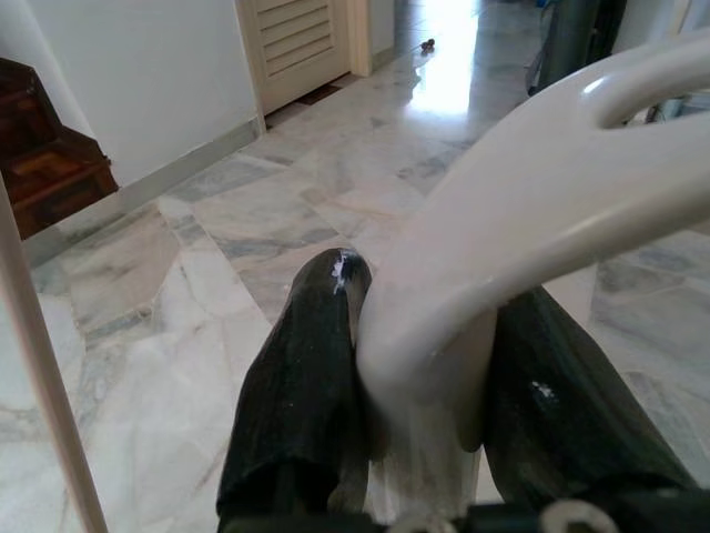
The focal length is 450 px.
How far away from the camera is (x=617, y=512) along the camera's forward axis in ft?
0.212

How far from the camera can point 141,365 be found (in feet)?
3.127

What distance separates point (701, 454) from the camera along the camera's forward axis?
2.484 feet

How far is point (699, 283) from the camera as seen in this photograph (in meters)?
1.011

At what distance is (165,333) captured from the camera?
101.1 cm

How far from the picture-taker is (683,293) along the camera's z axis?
3.253 feet

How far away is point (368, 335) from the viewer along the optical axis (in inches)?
2.46

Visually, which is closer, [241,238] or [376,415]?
[376,415]

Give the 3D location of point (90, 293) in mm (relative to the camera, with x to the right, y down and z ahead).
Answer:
(-662, 82, 1126)

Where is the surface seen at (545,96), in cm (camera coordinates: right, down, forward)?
(3.5, -3.0, 8.0)

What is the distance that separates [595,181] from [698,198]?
0.49 inches

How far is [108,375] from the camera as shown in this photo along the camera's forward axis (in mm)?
940

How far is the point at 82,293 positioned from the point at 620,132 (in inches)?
50.71

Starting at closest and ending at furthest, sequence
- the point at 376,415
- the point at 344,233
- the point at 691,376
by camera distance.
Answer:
the point at 376,415
the point at 691,376
the point at 344,233

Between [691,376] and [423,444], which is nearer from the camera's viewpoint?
[423,444]

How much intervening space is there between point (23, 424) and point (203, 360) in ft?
1.146

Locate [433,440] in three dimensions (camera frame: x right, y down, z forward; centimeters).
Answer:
(1.2, 2.7, 6.7)

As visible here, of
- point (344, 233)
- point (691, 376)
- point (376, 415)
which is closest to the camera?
point (376, 415)

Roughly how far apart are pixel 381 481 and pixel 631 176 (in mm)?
63

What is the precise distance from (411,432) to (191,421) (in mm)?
895

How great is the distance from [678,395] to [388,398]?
3.265ft

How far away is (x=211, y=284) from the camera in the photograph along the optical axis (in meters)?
1.119

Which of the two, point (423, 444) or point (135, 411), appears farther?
point (135, 411)
